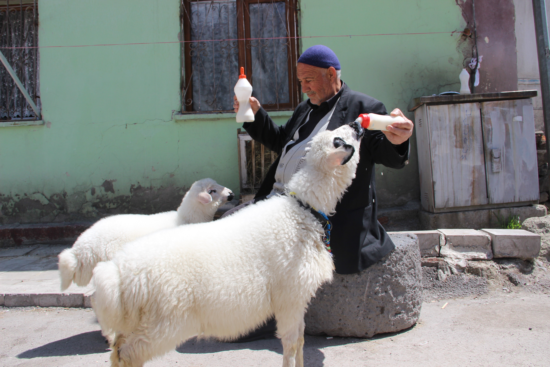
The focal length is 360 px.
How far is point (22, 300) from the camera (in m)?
3.914
